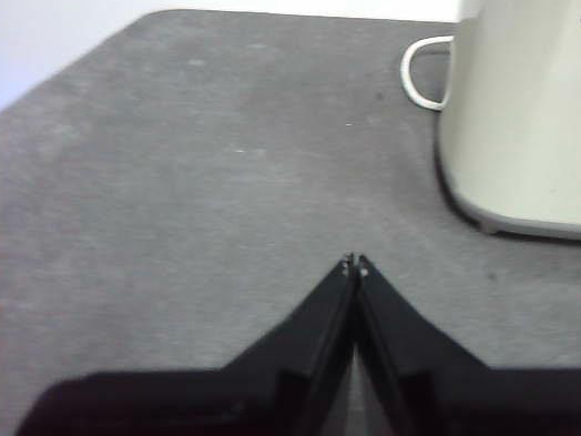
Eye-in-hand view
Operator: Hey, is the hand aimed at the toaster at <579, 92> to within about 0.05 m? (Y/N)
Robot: N
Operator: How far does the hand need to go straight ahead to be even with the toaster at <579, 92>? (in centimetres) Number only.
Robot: 15.9
